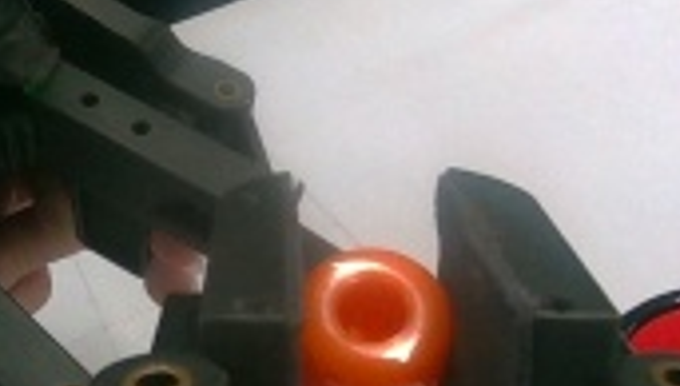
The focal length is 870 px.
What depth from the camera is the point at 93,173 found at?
14.7 cm

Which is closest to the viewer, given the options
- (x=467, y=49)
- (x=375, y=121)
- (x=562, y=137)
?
(x=562, y=137)

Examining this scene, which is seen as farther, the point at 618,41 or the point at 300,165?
the point at 618,41

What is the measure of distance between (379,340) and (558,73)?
0.316 metres

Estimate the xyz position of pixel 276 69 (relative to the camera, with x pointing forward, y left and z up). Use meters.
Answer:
(0.442, 0.033, 0.063)

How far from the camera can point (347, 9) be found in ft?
1.586

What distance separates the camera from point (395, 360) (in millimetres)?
90

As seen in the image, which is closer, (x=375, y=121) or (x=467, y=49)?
(x=375, y=121)

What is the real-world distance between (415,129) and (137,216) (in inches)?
9.01

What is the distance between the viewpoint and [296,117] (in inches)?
15.61

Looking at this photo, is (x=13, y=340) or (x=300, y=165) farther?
(x=300, y=165)

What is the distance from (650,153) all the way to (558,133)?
37 mm

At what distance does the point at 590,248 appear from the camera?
28.7 cm

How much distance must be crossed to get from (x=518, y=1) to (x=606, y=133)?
135 millimetres

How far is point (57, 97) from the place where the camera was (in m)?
0.140

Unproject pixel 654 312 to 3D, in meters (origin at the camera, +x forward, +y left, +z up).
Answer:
(0.241, -0.086, -0.033)

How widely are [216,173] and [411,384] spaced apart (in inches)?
2.41

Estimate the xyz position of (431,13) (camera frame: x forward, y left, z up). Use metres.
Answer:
(0.460, -0.048, 0.094)

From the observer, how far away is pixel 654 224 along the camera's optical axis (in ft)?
0.955

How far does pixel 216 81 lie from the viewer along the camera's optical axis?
0.152m

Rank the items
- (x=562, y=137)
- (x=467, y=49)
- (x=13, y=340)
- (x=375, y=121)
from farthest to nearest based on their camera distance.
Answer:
(x=467, y=49), (x=375, y=121), (x=562, y=137), (x=13, y=340)

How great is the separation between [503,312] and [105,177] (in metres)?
0.089

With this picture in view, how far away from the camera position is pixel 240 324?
0.235 ft
